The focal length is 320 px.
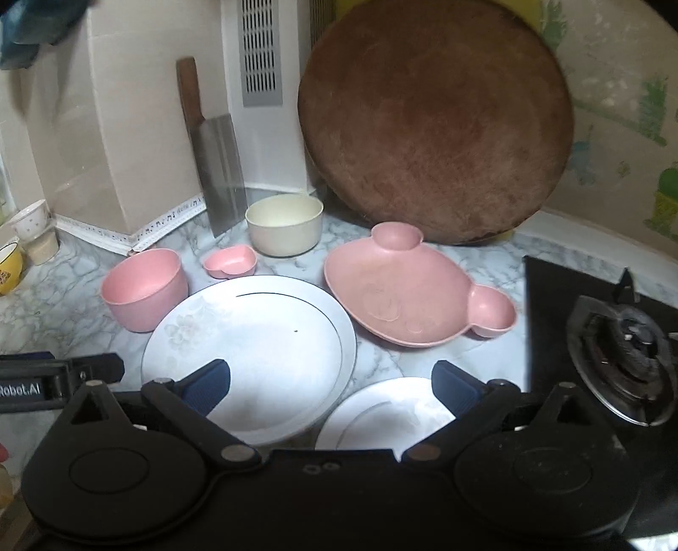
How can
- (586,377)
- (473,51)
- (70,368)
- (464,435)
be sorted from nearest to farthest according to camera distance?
1. (464,435)
2. (70,368)
3. (586,377)
4. (473,51)

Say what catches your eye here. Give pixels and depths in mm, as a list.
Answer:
- large plate (263, 348): 313 mm
- small white plate (382, 418): 253 mm

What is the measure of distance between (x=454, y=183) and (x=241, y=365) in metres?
0.360

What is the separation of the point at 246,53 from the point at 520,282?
55.5 centimetres

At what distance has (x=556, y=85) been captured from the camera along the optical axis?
0.256 m

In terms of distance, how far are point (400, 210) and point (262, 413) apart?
13.74 inches

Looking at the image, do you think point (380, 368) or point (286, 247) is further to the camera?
point (286, 247)

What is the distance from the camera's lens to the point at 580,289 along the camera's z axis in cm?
37.0

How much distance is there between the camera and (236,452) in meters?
0.057

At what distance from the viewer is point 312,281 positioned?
1.349 feet

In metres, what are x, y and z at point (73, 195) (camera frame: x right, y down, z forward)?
(-0.481, -0.172, 0.417)

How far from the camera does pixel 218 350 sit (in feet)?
1.011

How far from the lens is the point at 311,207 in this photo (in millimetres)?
482

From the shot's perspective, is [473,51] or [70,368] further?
[473,51]

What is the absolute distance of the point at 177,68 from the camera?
337 millimetres

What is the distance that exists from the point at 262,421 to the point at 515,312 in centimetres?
27.9

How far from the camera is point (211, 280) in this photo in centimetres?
41.8

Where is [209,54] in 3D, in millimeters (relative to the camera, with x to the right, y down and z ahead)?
(-202, -380, 380)
